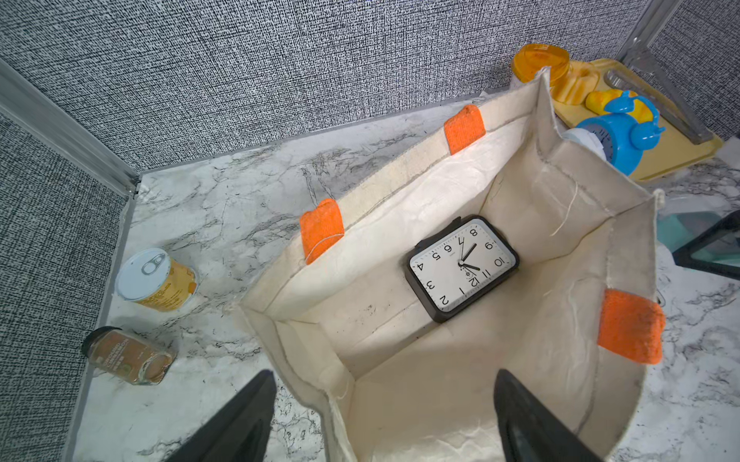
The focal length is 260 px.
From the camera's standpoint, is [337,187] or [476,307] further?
[337,187]

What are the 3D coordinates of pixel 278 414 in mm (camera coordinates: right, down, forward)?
(-130, 216, 332)

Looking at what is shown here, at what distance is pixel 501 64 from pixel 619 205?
52.8 centimetres

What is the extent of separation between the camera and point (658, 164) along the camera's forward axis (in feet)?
1.547

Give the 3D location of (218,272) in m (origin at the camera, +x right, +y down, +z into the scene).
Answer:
(-0.264, 0.058, 0.425)

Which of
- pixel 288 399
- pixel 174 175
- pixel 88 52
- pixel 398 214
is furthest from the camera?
pixel 174 175

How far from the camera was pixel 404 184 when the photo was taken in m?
0.239

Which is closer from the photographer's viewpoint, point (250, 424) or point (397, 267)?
point (250, 424)

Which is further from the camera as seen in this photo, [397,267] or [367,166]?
[367,166]

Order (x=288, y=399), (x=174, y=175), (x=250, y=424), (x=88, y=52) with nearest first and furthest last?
(x=250, y=424), (x=288, y=399), (x=88, y=52), (x=174, y=175)

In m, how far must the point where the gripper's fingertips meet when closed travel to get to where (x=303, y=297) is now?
0.133

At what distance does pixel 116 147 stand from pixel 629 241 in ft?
2.609

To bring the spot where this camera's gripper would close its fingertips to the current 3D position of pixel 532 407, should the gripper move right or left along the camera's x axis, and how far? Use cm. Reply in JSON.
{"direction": "right", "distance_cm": 4.4}

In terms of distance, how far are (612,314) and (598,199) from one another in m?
0.085

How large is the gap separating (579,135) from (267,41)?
20.93 inches

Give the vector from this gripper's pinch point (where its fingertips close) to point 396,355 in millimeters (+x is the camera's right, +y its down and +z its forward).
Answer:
(23, 103, 258)

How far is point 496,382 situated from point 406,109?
1.935ft

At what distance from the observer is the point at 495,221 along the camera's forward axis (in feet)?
1.255

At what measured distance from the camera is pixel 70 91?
42.7 centimetres

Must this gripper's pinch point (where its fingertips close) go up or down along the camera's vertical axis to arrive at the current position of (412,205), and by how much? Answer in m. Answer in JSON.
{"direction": "up", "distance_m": 0.078}

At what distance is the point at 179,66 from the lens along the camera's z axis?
0.438 meters

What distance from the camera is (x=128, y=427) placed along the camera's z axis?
1.102 ft

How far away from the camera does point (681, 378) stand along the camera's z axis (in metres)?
0.325

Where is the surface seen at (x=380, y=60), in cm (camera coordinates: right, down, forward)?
(0.3, -32.6, 51.4)

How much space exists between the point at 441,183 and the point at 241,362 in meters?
0.351

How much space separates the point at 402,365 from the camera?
333mm

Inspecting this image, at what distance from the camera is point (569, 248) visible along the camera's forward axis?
0.273 metres
